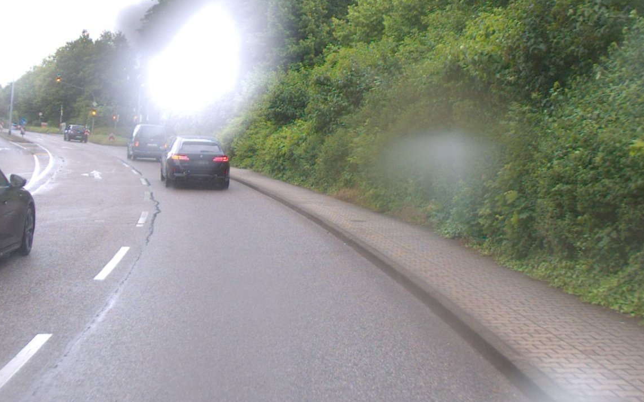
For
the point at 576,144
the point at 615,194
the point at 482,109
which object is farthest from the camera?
the point at 482,109

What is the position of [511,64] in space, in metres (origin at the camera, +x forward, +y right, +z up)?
(13.34, 2.77, 1.91)

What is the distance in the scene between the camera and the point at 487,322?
25.3 ft

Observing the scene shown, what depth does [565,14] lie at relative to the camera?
10879mm

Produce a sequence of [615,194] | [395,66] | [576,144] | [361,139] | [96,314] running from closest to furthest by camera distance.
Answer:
[96,314], [615,194], [576,144], [361,139], [395,66]

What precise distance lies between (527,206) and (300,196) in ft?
41.1

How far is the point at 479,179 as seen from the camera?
13436mm

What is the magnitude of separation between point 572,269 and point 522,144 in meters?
2.18

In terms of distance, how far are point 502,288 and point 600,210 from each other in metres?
1.34

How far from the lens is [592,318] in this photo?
8.01m

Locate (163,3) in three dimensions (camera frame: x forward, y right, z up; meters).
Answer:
(61.00, -10.68, 12.74)

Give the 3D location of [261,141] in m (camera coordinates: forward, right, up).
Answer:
(36.80, -2.45, 2.28)

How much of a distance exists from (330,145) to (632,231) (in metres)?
16.3

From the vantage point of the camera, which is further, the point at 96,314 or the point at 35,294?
the point at 35,294

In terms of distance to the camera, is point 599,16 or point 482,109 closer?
point 599,16

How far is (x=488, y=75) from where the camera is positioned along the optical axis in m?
14.3

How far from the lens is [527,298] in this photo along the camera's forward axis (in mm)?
9062

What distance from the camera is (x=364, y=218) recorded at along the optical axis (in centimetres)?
1780

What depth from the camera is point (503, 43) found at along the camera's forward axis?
12664mm

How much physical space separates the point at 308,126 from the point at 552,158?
59.8 feet

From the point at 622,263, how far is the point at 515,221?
240 cm

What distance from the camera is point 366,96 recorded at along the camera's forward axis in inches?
941

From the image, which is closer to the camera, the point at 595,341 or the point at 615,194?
the point at 595,341
